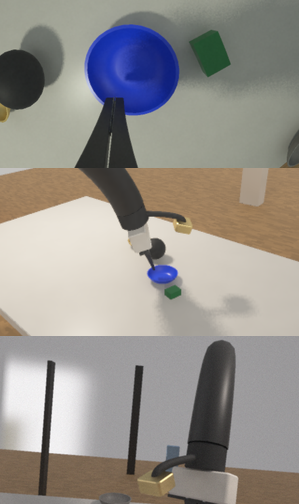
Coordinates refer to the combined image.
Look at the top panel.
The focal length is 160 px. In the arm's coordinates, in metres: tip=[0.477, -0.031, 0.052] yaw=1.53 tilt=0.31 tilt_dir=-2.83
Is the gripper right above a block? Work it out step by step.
Block: pixel (210, 52)
Going straight down, the gripper lands at: (120, 88)
Error right in the image ≈ 0.085 m
Error up in the image ≈ 0.042 m
Image right, in the arm's axes = (cos(yaw), sin(yaw)) = (cos(1.53), sin(1.53)) = (0.041, 0.999)
Image up, in the arm's axes = (-sin(yaw), cos(yaw)) = (-0.999, 0.041)
Move = error right · image right + error up · image up = 0.085 · (0.041, 0.999) + 0.042 · (-0.999, 0.041) = (-0.038, 0.087) m
New position = tip + move = (0.477, -0.031) + (-0.038, 0.087) = (0.439, 0.056) m
Length of the move = √((-0.038)² + 0.087²) = 0.095 m
Lined up (within 0.02 m)? 0.095 ≥ 0.02, so no
